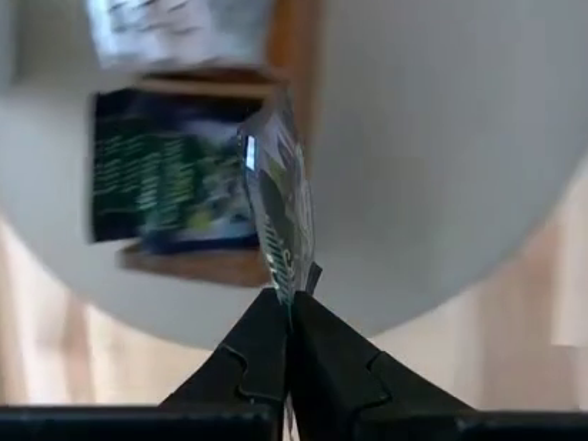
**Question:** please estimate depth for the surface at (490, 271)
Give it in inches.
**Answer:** 9.3

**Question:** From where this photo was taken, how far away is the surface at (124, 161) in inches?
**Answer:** 7.6

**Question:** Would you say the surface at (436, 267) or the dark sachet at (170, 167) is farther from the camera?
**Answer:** surface at (436, 267)

